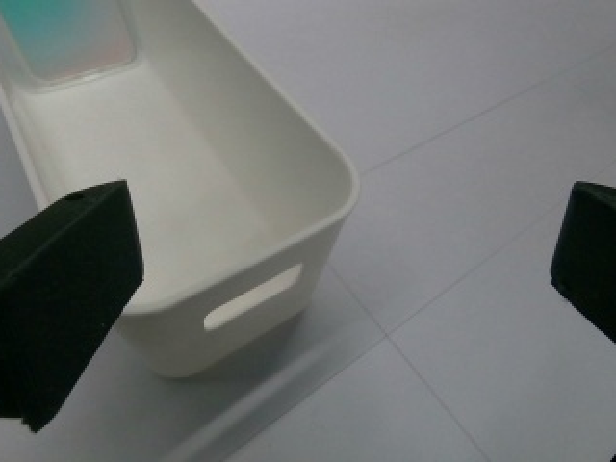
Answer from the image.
Depth to the bin @ (203, 193), please. Roughly is fine. Reply in plain English.
The bin @ (203, 193) sits about 0.25 m away.
Depth to the spot at (353, 308), please. Roughly is fine. Reply in plain English.
The spot at (353, 308) sits about 0.22 m away.
Depth to the spot at (343, 129), please. Roughly is fine. Reply in plain English.
The spot at (343, 129) sits about 0.30 m away.
Depth to the spot at (588, 24), please. Roughly is fine. Reply in plain English.
The spot at (588, 24) sits about 0.44 m away.
Depth to the spot at (101, 282), please. Roughly is fine. Reply in plain English.
The spot at (101, 282) sits about 0.08 m away.
Depth to the spot at (151, 52), please. Roughly is fine. Reply in plain English.
The spot at (151, 52) sits about 0.29 m away.
